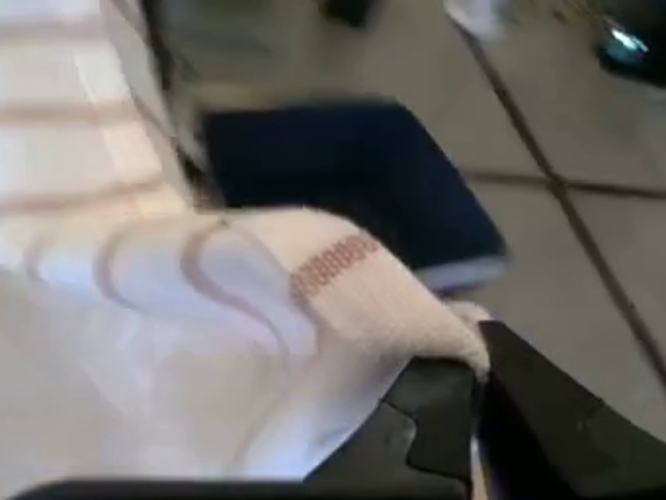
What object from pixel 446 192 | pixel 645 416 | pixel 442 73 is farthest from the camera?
pixel 442 73

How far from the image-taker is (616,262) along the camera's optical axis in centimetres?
222.4

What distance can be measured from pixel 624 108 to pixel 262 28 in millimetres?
1836

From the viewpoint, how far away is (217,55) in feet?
8.599

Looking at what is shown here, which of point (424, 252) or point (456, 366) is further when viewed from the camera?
point (424, 252)

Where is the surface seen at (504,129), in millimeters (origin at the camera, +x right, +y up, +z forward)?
(758, 527, 2721)

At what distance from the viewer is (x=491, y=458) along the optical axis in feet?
0.278

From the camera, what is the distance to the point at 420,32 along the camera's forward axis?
3187 mm

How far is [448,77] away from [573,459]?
303.8 cm

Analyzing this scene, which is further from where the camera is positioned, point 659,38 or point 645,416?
point 659,38

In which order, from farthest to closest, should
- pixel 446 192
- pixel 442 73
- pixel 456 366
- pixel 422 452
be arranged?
pixel 442 73
pixel 446 192
pixel 456 366
pixel 422 452

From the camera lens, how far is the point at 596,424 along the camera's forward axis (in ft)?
0.217

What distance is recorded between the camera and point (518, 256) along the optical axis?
7.025ft

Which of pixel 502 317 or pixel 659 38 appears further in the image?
pixel 659 38

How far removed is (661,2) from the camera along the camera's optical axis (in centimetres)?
317.5

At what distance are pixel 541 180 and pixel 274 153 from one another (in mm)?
1938

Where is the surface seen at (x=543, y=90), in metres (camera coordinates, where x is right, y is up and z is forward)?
(1.047, 0.789, 3.044)

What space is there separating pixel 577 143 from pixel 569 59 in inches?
34.48

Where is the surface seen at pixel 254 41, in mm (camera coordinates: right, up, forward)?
(-322, 883, 2752)

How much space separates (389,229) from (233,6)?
2367 millimetres

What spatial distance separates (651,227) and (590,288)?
1.827ft

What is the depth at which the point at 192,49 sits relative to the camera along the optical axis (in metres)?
2.598

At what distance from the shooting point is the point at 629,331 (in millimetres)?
1999
